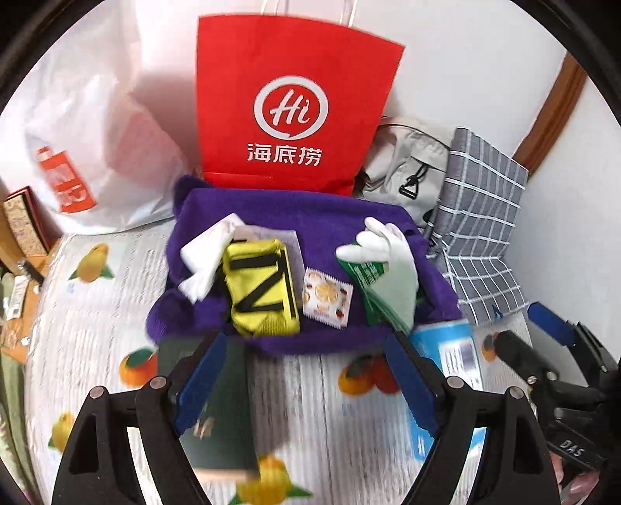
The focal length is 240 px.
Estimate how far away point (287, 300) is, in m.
0.244
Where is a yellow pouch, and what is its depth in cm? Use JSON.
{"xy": [264, 288], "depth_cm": 24.2}
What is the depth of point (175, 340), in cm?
16.7
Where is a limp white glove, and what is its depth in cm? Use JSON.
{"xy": [379, 243], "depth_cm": 28.3}
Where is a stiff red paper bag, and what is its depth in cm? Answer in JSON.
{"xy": [287, 113], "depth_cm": 23.3}
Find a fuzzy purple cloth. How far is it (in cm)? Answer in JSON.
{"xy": [272, 212], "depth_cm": 32.7}
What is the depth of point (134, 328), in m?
0.214
